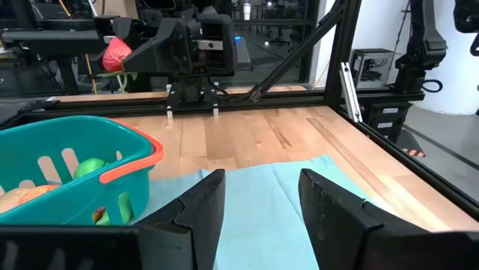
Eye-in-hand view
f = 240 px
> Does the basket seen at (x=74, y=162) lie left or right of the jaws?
Left.
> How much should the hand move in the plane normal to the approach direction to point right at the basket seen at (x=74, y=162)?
Left: 23.8 cm, down: 8.7 cm.
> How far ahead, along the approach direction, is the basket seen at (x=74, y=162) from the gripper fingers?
19.7 cm.
